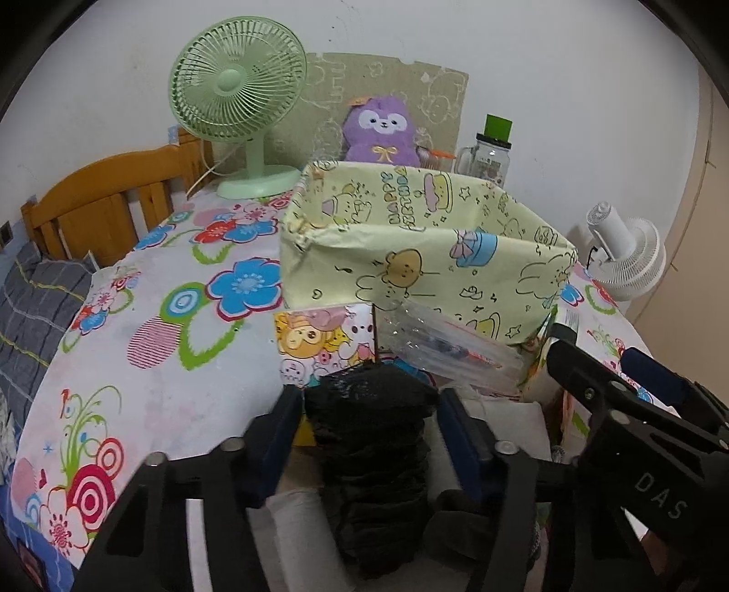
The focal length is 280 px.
farthest of the spot at (250, 125) and the spot at (392, 121): the spot at (392, 121)
deeper object, the spot at (231, 152) vs the spot at (367, 554): the spot at (231, 152)
camera depth of the spot at (388, 165): 0.245 metres
nearer item, the spot at (331, 452) vs the spot at (560, 119): the spot at (331, 452)
